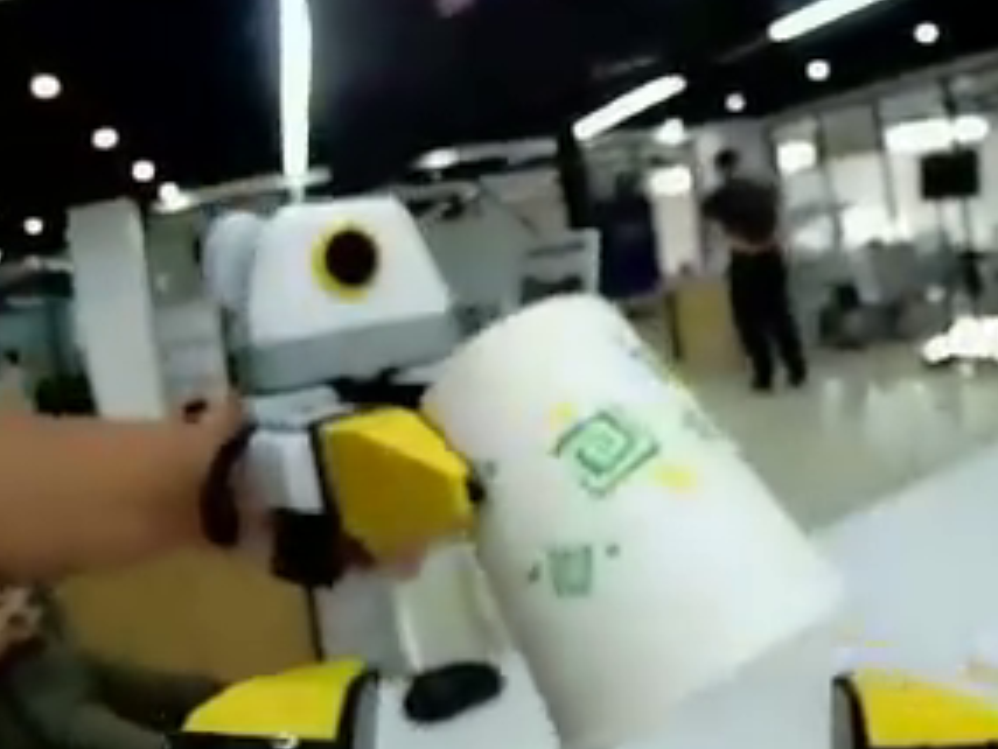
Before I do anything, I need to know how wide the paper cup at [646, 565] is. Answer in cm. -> 5.4 cm.
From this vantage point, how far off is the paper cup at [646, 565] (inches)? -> 5.0 in.
